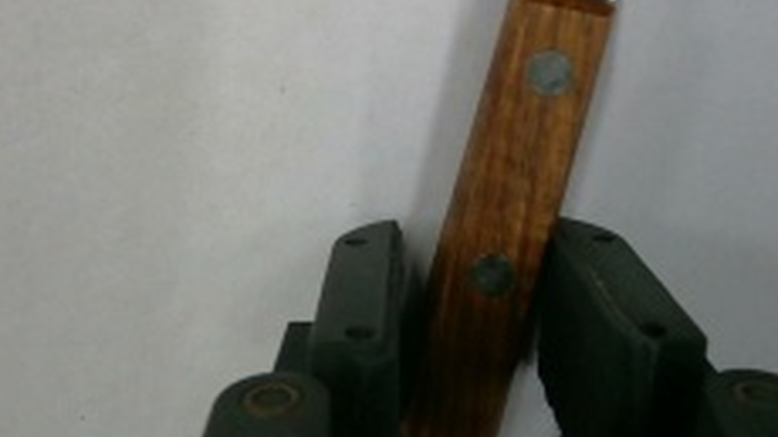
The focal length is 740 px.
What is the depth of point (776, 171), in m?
0.105
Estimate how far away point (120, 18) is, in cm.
10.3
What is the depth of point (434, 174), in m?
0.105
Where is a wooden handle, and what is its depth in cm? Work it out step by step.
Position in the image: (519, 154)
Opposite edges: (431, 306), (525, 333)
Apparent size = √((525 - 431)² + (333 - 306)²) = 98 px
True size ≈ 1.2 cm
Depth = focal length × true size / apparent size = 740 × 1.2 / 98 = 9.1 cm
